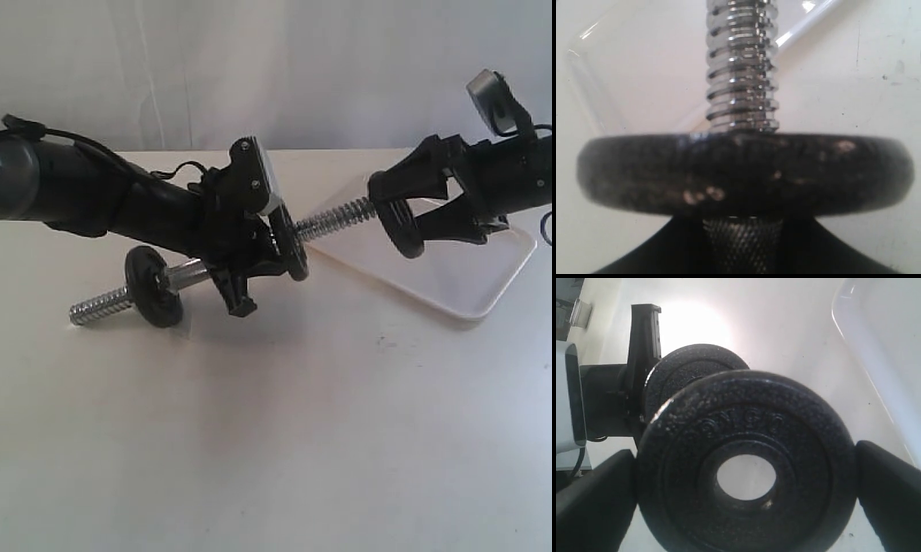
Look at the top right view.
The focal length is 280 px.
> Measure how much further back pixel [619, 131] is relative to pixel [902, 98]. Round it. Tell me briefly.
Just about 6 cm.
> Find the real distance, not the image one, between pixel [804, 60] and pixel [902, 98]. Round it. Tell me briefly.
Just about 7 cm.
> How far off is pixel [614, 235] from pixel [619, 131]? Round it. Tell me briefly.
Somewhere around 8 cm.
